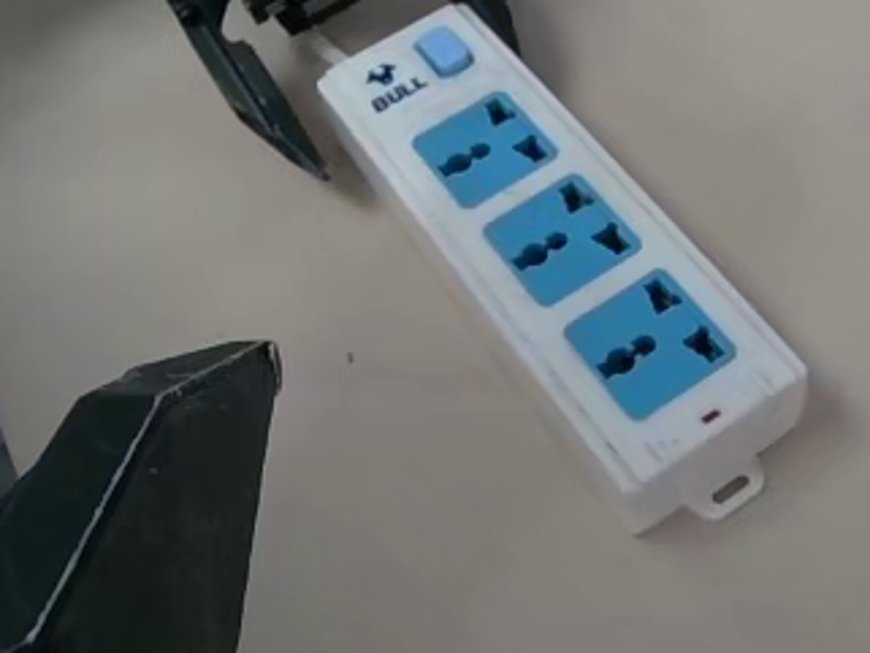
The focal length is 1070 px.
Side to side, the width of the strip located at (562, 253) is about 6.0 cm.
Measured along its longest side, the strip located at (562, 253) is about 17.9 cm.
